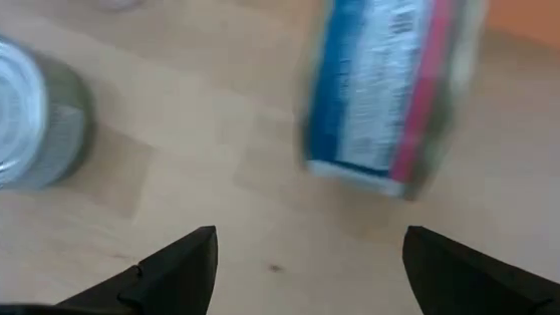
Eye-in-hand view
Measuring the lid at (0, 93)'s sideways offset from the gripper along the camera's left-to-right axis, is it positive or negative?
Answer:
negative
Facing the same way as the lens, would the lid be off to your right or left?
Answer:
left
